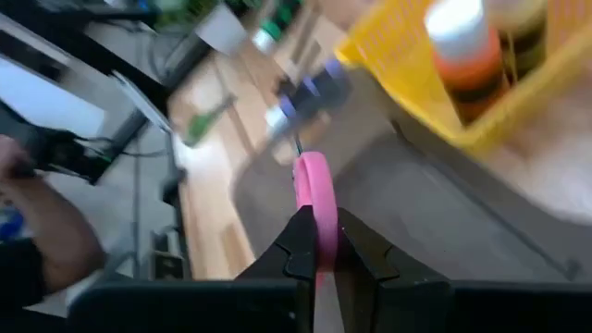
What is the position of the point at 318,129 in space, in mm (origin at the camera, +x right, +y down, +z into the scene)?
(18, -32, 248)

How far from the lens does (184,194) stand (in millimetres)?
443

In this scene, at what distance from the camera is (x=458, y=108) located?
20.1cm

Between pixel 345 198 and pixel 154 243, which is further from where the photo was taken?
pixel 154 243

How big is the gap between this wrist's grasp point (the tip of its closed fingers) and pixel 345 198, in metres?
0.163

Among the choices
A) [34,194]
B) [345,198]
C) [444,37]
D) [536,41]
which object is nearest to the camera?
[444,37]

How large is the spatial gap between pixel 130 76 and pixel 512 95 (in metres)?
0.630

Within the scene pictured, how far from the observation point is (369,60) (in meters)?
0.281

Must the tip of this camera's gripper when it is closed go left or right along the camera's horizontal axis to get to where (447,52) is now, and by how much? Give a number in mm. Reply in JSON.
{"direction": "right", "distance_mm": 70}

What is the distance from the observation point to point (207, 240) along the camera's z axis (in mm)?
367

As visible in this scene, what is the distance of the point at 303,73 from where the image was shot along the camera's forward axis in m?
0.385

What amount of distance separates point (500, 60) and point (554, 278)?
12.4 centimetres

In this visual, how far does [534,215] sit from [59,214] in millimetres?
748

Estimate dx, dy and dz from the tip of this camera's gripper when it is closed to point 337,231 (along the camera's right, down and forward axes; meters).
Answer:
(0.001, 0.000, -0.022)

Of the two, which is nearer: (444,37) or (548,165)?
(444,37)

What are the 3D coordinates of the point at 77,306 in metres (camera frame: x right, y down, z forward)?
(-0.025, 0.016, 0.035)

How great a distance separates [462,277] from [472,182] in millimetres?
65

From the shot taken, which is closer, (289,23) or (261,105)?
(261,105)

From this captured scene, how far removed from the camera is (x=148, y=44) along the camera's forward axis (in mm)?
624

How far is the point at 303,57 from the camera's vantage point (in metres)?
0.399

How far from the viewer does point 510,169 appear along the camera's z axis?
0.198m

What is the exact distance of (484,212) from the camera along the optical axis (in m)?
0.198

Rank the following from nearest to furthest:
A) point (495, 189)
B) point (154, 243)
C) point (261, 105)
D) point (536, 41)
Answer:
point (536, 41) → point (495, 189) → point (154, 243) → point (261, 105)

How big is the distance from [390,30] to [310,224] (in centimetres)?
24.6

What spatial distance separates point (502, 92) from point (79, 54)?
0.636 m

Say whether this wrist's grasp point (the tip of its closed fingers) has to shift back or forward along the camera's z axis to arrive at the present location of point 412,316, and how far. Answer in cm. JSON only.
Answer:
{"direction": "back", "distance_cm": 6.4}

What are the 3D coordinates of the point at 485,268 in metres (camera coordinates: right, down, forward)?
(0.117, 0.062, 0.184)
